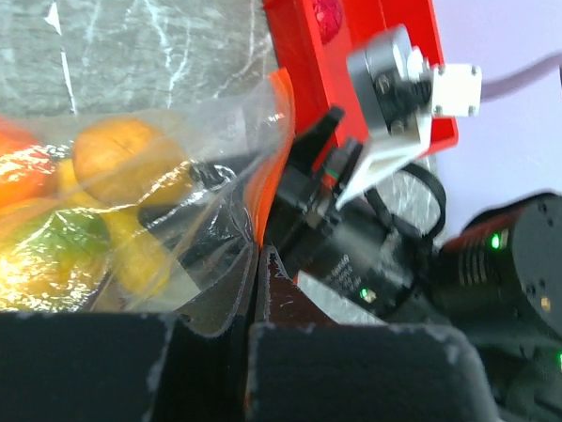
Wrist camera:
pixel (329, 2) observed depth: 42 cm
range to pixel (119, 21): 33 cm
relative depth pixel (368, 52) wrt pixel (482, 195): -53 cm
